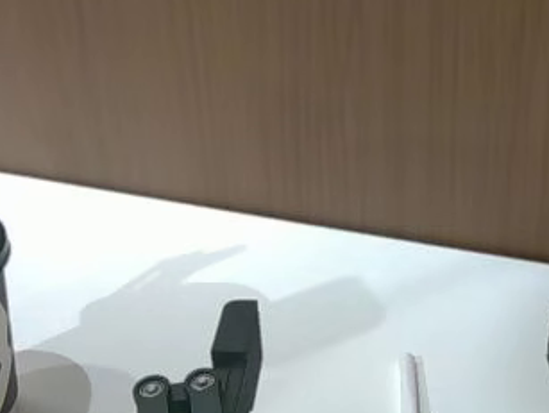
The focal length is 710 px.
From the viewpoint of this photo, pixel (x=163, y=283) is 0.450 m away.
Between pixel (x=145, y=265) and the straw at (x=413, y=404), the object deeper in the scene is pixel (x=145, y=265).
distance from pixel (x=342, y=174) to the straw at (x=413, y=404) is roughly 0.183 m
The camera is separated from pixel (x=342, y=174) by 0.476 m.
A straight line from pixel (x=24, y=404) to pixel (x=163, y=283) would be 0.113 m long.
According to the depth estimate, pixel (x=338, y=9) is 0.423 m from the camera.
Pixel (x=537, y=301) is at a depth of 0.400 m.
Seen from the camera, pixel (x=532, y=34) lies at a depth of 0.379 m.
